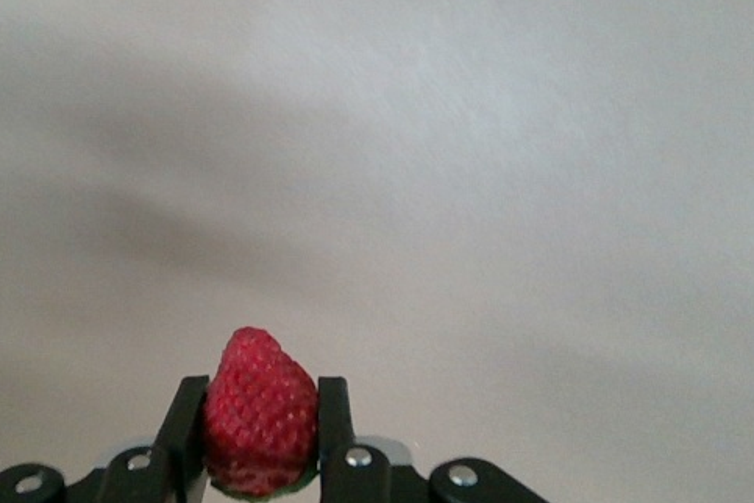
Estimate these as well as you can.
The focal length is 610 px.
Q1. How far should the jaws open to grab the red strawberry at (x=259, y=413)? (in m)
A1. About 0.025m across.

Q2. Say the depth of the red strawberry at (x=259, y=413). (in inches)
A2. I'd estimate 5.3in.

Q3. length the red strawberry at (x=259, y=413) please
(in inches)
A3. Roughly 1.5in.

